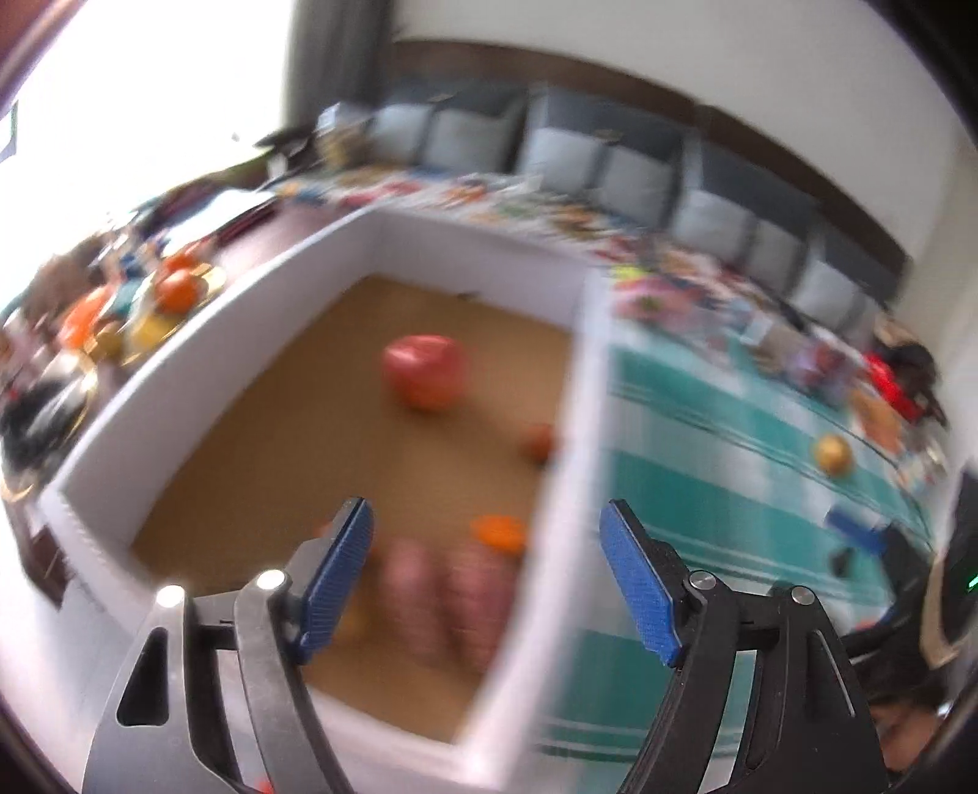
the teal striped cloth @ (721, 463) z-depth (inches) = 14
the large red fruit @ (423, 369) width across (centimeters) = 7
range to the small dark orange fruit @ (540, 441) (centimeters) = 31
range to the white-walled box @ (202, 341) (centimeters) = 23
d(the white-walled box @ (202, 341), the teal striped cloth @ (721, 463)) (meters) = 0.52
